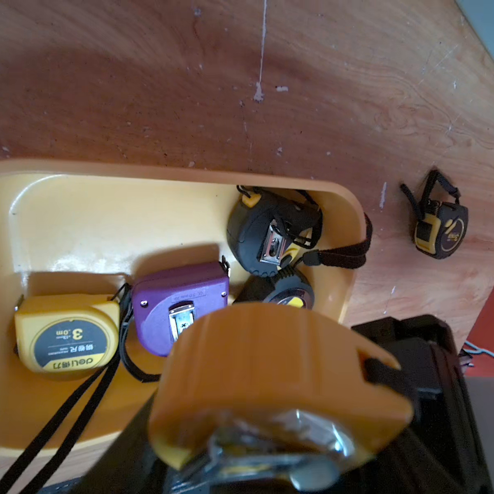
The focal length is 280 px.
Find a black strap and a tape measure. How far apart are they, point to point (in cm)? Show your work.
Black strap: at (348, 256), depth ≈ 21.6 cm
Tape measure: at (441, 225), depth ≈ 31.8 cm
Difference in the image plane ≈ 14.3 cm
Depth difference = 31.8 - 21.6 = 10.2 cm
Distance = sqrt(difference in the image plane^2 + depth difference^2) = sqrt(14.3^2 + 10.2^2) = 17.6 cm
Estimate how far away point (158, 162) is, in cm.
19.2
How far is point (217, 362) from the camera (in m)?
0.06
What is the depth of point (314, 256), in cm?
23.5
